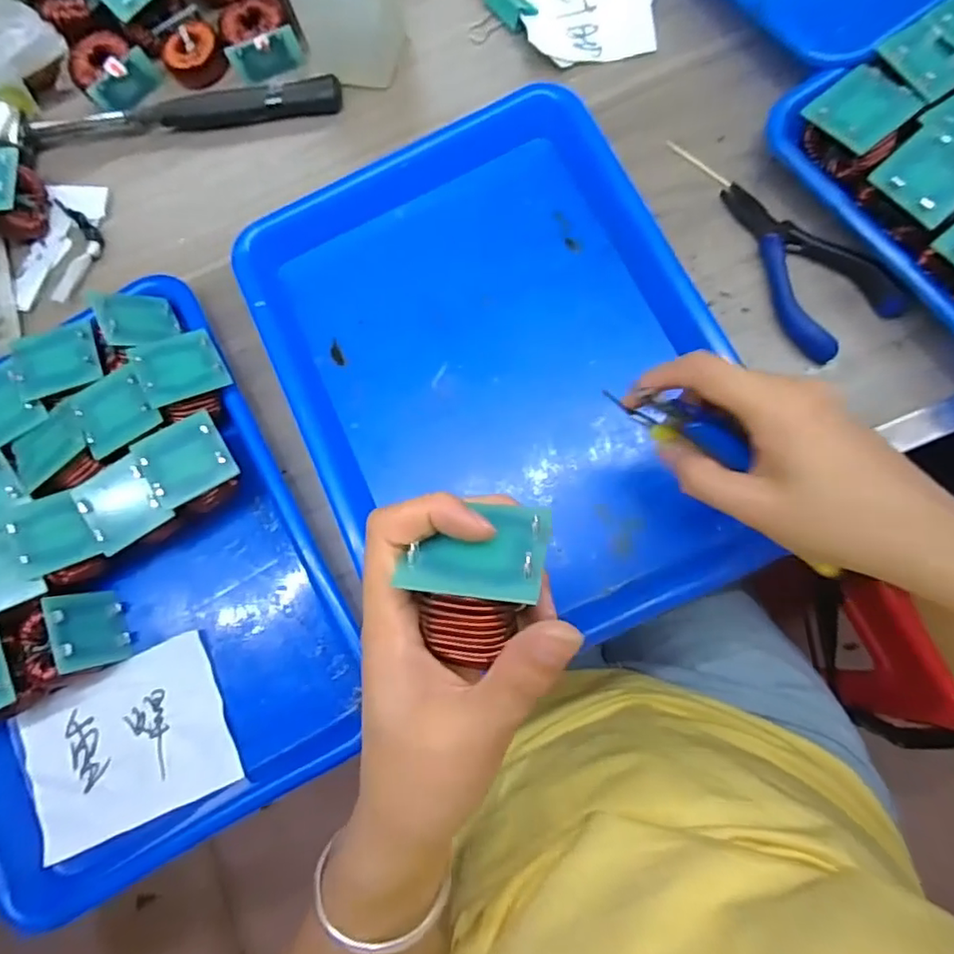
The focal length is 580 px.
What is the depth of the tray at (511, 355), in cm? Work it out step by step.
Edges: (416, 140), (624, 631)
Actual span across the view ≈ 33.3 cm
Apparent span = √((624 - 416)² + (631 - 140)²) = 533 px
Distance = focal length · actual span / apparent span = 580 · 33.3 / 533 = 36.2 cm
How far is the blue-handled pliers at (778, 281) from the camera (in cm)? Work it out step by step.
Edges: (721, 190), (907, 309)
Actual span across the view ≈ 13.6 cm
Apparent span = √((907 - 721)² + (309 - 190)²) = 221 px
Distance = focal length · actual span / apparent span = 580 · 13.6 / 221 = 35.7 cm
